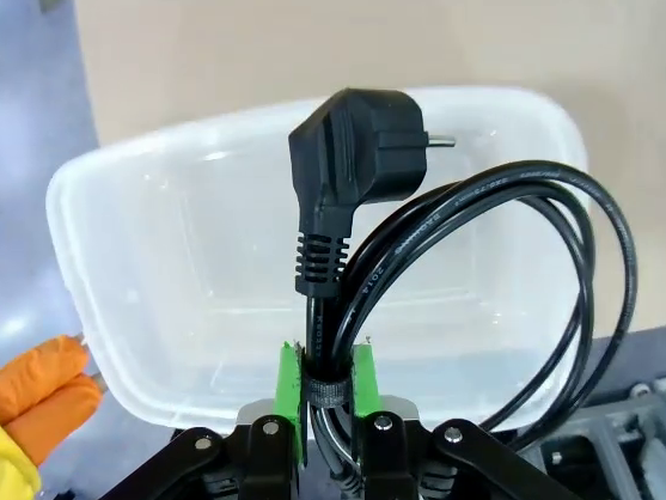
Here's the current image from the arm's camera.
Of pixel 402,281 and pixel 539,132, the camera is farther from pixel 402,281.
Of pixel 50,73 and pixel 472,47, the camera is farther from pixel 50,73.
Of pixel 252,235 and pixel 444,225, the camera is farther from pixel 252,235.
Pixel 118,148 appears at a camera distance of 237 mm.
